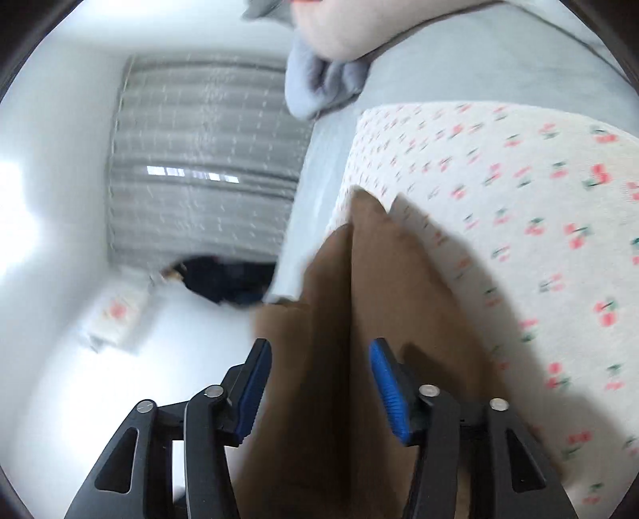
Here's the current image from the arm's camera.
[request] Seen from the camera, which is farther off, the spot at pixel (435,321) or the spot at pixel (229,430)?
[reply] The spot at pixel (435,321).
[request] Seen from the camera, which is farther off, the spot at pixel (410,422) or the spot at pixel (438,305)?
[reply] The spot at pixel (438,305).
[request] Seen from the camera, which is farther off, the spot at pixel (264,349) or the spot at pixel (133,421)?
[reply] The spot at pixel (264,349).
